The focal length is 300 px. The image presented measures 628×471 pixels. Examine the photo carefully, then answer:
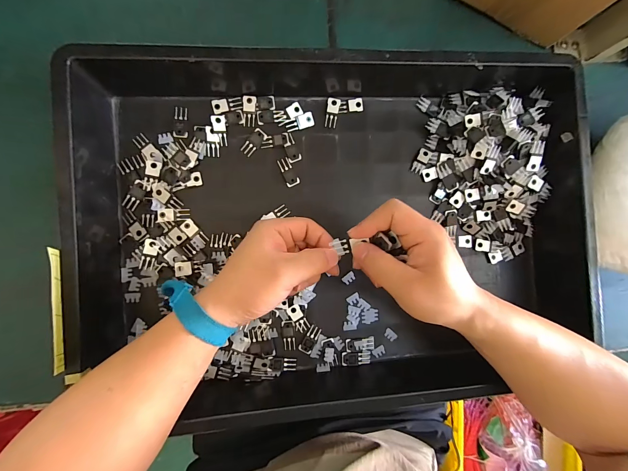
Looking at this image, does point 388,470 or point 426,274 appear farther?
point 388,470

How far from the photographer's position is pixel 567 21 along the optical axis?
37.2 cm

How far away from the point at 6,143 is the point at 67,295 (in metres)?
0.230

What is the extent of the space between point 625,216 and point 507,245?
0.116 m

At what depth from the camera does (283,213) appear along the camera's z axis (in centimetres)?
36.2

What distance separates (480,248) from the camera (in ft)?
1.267

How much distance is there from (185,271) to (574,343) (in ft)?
1.271

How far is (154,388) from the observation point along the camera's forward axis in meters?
0.227

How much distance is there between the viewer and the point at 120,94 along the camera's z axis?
33.7 centimetres

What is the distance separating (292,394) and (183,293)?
19.4 centimetres

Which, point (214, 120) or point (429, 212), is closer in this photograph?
point (214, 120)

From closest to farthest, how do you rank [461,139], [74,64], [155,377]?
[155,377] < [74,64] < [461,139]

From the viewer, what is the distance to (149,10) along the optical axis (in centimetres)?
35.6

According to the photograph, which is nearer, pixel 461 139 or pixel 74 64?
pixel 74 64

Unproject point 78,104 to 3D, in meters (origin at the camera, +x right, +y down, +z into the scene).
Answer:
(-0.223, -0.124, 0.283)

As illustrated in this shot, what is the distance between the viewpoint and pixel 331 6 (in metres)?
0.378

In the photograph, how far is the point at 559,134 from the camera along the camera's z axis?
0.357 m

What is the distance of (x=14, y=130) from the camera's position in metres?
0.350

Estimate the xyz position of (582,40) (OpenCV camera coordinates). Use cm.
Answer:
(37.3, -27.1, 41.5)

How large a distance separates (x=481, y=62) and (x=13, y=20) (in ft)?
1.705

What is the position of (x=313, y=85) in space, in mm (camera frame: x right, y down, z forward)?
(-1, -183, 362)

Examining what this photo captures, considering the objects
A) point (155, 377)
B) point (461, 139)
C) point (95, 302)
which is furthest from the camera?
point (461, 139)

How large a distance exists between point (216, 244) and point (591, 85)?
0.563 meters
